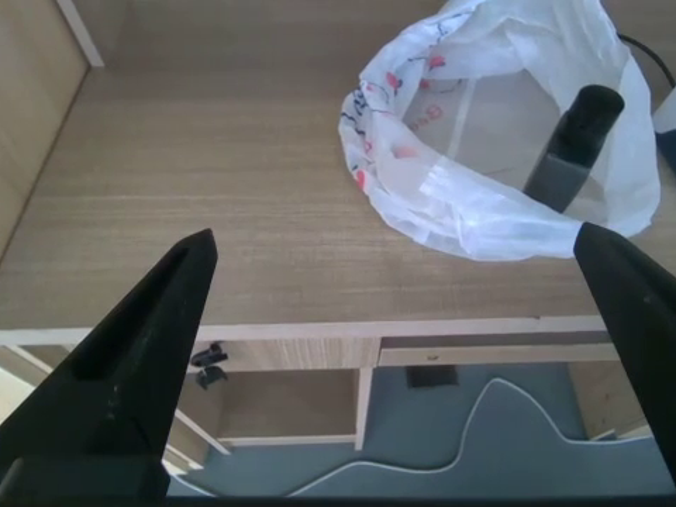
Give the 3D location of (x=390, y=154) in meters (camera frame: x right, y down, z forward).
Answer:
(0.046, -0.082, 0.390)

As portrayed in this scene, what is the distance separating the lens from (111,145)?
469mm

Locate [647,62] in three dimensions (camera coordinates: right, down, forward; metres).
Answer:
(0.369, -0.227, 0.543)

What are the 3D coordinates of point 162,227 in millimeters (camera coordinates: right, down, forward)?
(-152, -22, 413)

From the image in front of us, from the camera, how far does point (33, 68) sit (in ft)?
1.453

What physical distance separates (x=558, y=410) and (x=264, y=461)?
0.657m

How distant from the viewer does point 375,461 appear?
95.9 centimetres

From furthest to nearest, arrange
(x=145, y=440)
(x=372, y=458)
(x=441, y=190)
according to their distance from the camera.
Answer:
1. (x=372, y=458)
2. (x=441, y=190)
3. (x=145, y=440)

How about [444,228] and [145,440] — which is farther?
[444,228]

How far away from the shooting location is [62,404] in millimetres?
76

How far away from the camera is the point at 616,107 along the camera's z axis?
0.309 m

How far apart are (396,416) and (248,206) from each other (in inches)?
29.17

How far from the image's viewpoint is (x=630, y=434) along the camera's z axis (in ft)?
2.979

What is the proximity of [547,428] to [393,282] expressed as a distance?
82.7cm

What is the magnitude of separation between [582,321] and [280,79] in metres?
0.395

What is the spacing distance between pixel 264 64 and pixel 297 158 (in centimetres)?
15.9

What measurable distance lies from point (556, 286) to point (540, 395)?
2.545ft

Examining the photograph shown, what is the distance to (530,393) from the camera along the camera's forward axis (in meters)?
1.038

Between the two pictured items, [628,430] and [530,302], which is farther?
[628,430]

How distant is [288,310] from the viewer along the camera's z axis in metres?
0.367

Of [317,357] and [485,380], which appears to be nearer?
[317,357]

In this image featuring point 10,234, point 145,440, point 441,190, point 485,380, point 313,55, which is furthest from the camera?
point 485,380

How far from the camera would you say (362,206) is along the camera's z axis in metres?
0.425
